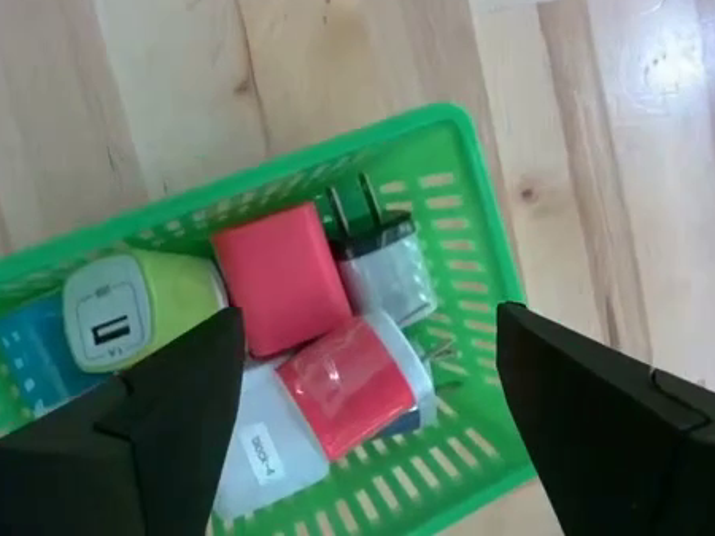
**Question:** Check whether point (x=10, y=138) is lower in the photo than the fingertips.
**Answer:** No.

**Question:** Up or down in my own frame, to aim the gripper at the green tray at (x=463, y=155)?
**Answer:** Up.

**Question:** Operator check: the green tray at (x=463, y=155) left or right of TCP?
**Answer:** Right.

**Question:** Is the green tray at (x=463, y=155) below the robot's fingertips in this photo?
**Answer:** No.

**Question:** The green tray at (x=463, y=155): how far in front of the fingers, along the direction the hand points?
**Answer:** Around 0.05 m.

